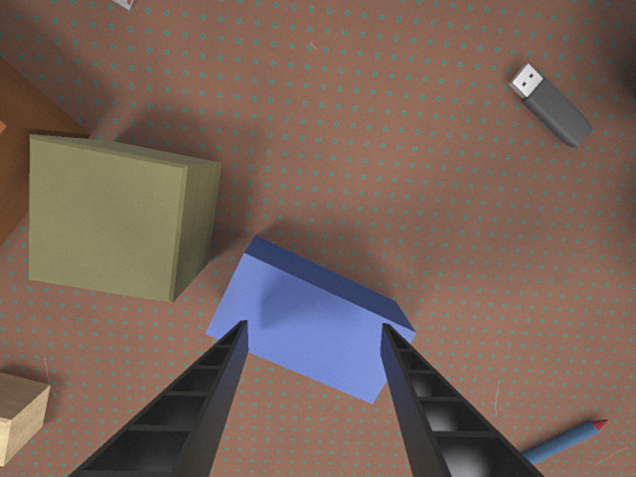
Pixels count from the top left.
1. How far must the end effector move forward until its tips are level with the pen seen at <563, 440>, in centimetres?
About 5.3 cm.
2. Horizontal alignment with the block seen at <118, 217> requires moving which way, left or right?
Left.
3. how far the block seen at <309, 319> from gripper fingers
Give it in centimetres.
About 1.6 cm.
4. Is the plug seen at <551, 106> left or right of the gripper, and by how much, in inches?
Right 5.0 in.
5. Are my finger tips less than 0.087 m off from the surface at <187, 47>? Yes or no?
No.
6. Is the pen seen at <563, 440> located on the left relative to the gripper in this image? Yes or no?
No.
